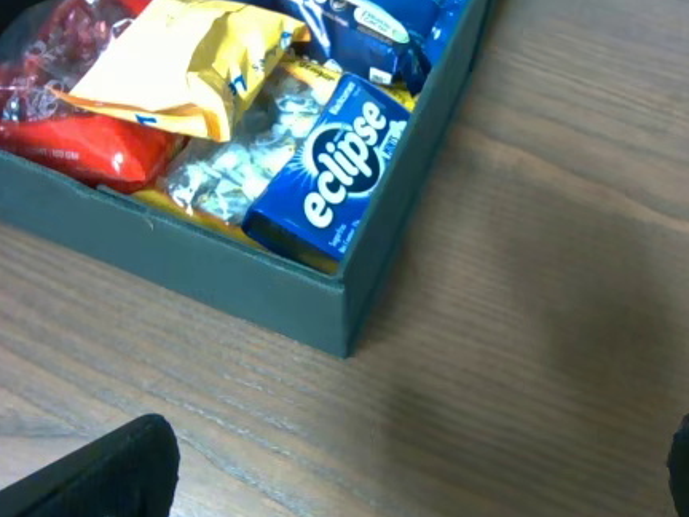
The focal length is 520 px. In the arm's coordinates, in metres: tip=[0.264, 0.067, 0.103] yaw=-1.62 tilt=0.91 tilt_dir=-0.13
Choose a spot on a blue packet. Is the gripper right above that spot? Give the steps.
Blue packet: pixel (310, 208)
Spot straight below the gripper: (382, 495)
Error right in the image: about -0.031 m
Error up in the image: about 0.083 m
Image right, in the arm's axes = (cos(yaw), sin(yaw)) = (cos(-1.62), sin(-1.62)) = (-0.049, -0.999)
Image up, in the arm's axes = (-sin(yaw), cos(yaw)) = (0.999, -0.049)
Move = error right * image right + error up * image up = -0.031 * (-0.049, -0.999) + 0.083 * (0.999, -0.049) = (0.084, 0.027) m
Goal = tip + move = (0.264, 0.067) + (0.084, 0.027) = (0.348, 0.094) m
Length of the move = sqrt(0.084^2 + 0.027^2) = 0.088 m
Lined up (within 0.02 m)? 0.088 >= 0.02, so no
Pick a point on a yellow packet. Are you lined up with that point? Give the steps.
Yellow packet: pixel (177, 75)
Spot straight below the gripper: (382, 495)
Error right in the image: about -0.079 m
Error up in the image: about 0.125 m
Image right, in the arm's axes = (cos(yaw), sin(yaw)) = (cos(-1.62), sin(-1.62)) = (-0.049, -0.999)
Image up, in the arm's axes = (-sin(yaw), cos(yaw)) = (0.999, -0.049)
Move = error right * image right + error up * image up = -0.079 * (-0.049, -0.999) + 0.125 * (0.999, -0.049) = (0.129, 0.073) m
Goal = tip + move = (0.264, 0.067) + (0.129, 0.073) = (0.393, 0.140) m
Length of the move = sqrt(0.129^2 + 0.073^2) = 0.148 m
Lined up (within 0.02 m)? 0.148 >= 0.02, so no
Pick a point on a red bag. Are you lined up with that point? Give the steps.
Red bag: pixel (114, 152)
Spot straight below the gripper: (382, 495)
Error right in the image: about -0.104 m
Error up in the image: about 0.108 m
Image right, in the arm's axes = (cos(yaw), sin(yaw)) = (cos(-1.62), sin(-1.62)) = (-0.049, -0.999)
Image up, in the arm's axes = (-sin(yaw), cos(yaw)) = (0.999, -0.049)
Move = error right * image right + error up * image up = -0.104 * (-0.049, -0.999) + 0.108 * (0.999, -0.049) = (0.113, 0.099) m
Goal = tip + move = (0.264, 0.067) + (0.113, 0.099) = (0.377, 0.166) m
Length of the move = sqrt(0.113^2 + 0.099^2) = 0.150 m
Lined up (within 0.02 m)? 0.150 >= 0.02, so no
